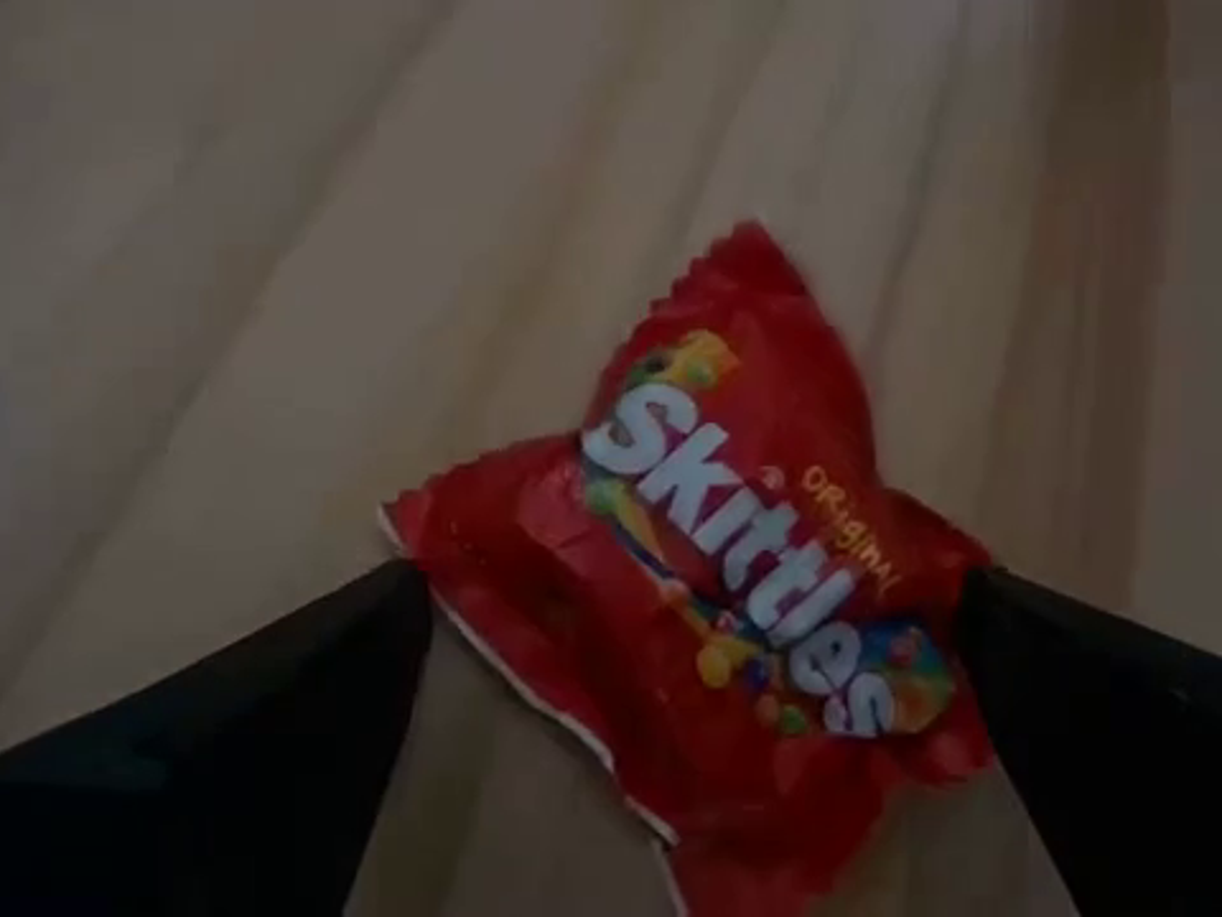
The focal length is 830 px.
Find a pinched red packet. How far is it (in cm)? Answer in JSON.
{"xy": [691, 576], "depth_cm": 10.4}
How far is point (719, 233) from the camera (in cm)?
14.4
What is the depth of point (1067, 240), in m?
0.16
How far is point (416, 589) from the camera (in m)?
0.10
